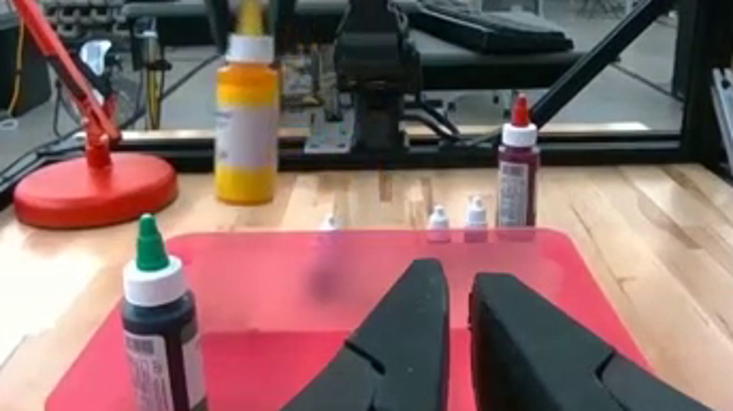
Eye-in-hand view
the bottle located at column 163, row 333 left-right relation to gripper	Left.
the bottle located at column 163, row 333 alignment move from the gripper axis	Left by 129 millimetres and down by 136 millimetres.
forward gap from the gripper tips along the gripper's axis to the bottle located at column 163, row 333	196 millimetres.
